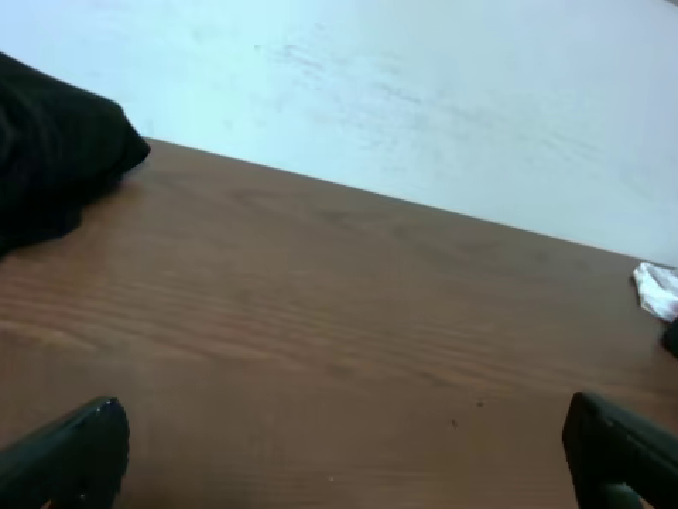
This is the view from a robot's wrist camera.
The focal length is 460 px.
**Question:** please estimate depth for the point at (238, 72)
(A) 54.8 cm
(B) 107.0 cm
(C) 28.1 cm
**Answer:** (A) 54.8 cm

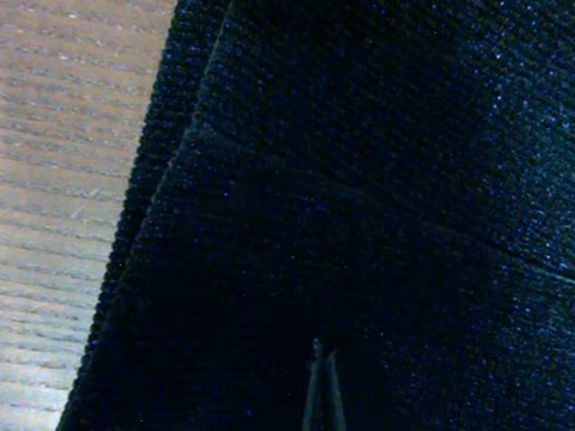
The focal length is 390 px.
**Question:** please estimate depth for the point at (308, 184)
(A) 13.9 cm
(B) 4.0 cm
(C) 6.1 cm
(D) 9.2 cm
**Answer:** (D) 9.2 cm

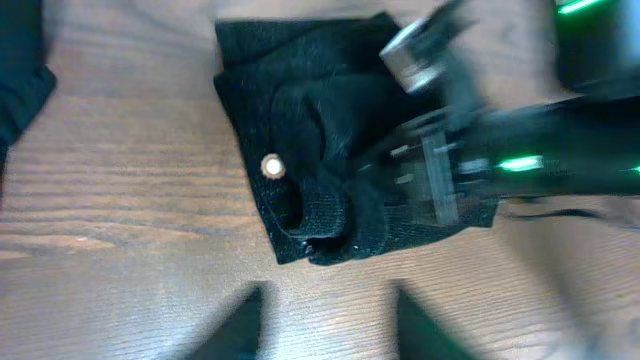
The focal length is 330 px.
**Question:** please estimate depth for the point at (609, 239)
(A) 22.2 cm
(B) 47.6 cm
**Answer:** (B) 47.6 cm

